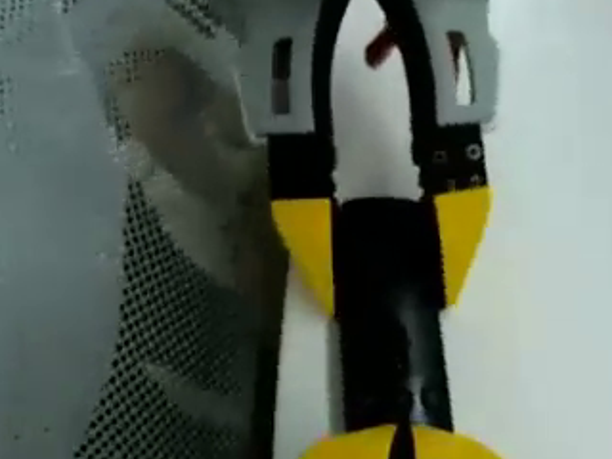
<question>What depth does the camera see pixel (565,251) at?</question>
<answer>about 15.7 centimetres</answer>
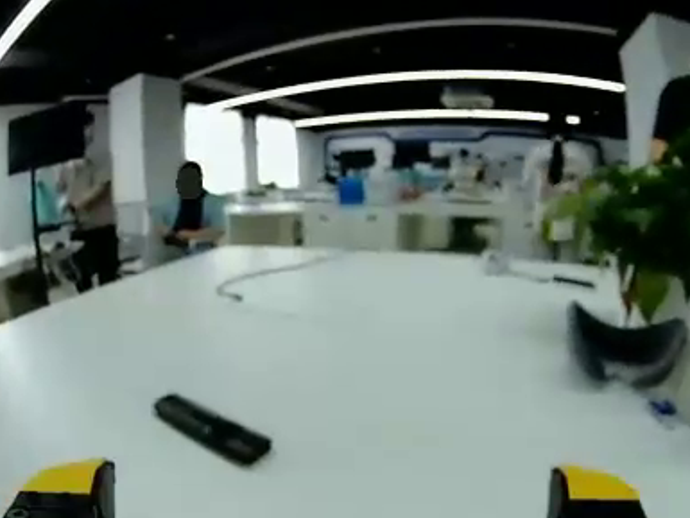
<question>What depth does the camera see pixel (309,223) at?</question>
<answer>about 304.6 centimetres</answer>
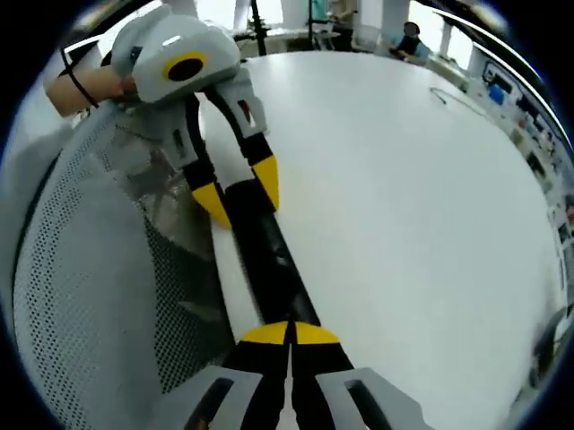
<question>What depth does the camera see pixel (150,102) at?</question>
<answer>about 8.9 centimetres</answer>
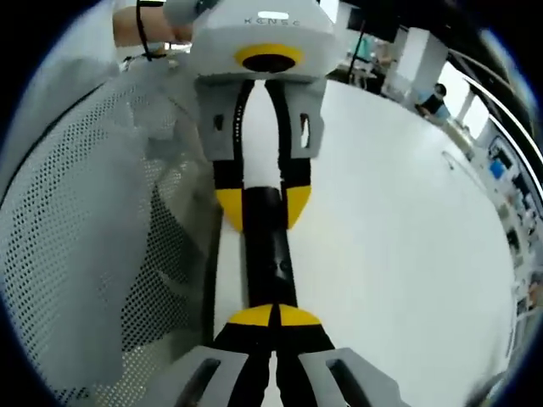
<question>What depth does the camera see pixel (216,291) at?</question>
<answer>about 13.7 centimetres</answer>
